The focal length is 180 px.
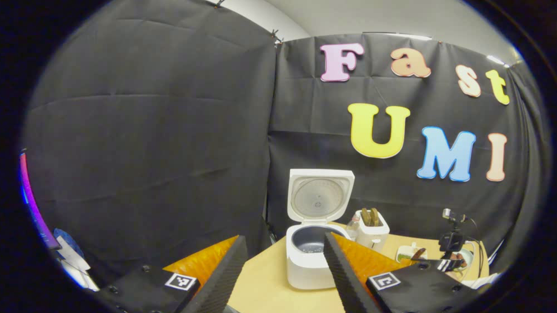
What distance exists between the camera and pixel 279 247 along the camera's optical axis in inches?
29.85

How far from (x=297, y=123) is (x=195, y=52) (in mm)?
824

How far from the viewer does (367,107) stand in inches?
35.80

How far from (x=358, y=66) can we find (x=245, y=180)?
3.690ft

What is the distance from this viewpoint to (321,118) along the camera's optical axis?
1082mm

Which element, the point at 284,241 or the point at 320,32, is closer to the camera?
the point at 284,241

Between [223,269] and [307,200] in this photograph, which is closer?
[223,269]

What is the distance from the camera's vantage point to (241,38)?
93.3 centimetres

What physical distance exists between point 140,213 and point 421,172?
1466 mm

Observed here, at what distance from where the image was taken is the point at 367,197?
3.167 feet

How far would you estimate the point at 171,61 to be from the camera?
24.38 inches

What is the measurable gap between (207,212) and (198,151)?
391 mm

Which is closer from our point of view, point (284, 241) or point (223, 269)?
point (223, 269)

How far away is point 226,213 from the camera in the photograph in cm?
100.9

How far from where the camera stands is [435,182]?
711 millimetres

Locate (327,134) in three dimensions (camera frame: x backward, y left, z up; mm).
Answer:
(-1067, -307, 156)

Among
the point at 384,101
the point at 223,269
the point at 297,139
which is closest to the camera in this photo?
the point at 223,269

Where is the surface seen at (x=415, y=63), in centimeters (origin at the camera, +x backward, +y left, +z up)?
(-69.4, -82.7, 65.6)

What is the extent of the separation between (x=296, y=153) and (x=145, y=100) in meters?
0.97

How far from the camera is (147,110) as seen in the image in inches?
23.26

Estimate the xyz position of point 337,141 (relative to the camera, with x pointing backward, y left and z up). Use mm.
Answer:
(-1036, -362, 107)

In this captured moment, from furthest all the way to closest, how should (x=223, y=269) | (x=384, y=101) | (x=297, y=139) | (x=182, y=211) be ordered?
(x=297, y=139), (x=384, y=101), (x=182, y=211), (x=223, y=269)

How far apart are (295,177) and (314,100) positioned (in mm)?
691
